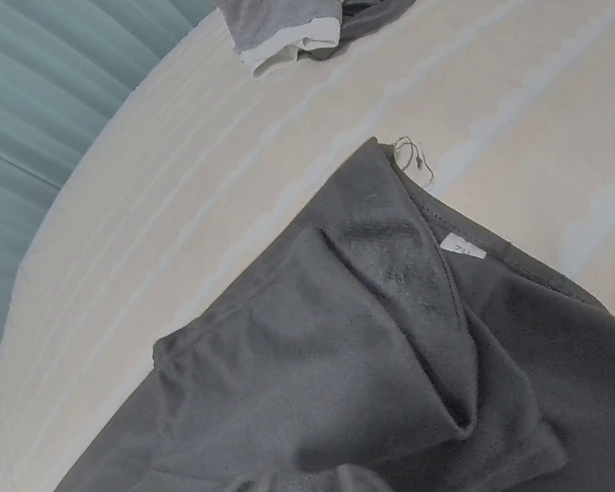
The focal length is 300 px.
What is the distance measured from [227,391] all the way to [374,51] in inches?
11.76

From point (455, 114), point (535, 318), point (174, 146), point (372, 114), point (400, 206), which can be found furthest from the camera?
point (174, 146)

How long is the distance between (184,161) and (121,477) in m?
0.332

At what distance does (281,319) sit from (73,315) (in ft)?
1.278

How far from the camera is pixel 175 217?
28.9 centimetres

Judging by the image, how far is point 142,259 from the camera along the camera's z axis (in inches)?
11.40

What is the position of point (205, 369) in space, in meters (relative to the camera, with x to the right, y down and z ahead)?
(-0.063, 0.074, 0.166)

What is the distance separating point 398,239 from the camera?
14.5cm

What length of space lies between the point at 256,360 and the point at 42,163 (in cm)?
157.8

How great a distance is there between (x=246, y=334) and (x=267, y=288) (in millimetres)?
30

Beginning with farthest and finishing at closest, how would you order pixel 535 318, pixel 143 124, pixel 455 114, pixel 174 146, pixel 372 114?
pixel 143 124 > pixel 174 146 > pixel 372 114 > pixel 455 114 > pixel 535 318

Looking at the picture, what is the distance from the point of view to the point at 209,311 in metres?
0.188

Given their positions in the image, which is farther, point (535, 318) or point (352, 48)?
point (352, 48)

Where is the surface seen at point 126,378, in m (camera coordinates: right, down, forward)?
(-0.162, 0.110, 0.218)

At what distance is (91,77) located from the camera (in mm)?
1023

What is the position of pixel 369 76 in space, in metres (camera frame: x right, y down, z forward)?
(0.051, -0.141, 0.237)

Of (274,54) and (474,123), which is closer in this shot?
(474,123)

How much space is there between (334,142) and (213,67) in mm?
411

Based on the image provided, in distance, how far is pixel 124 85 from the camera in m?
1.122

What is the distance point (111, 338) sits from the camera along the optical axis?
261 millimetres

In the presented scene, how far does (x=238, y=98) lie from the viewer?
1.145ft

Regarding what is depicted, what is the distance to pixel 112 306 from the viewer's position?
11.34 inches

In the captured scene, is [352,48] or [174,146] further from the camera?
[174,146]
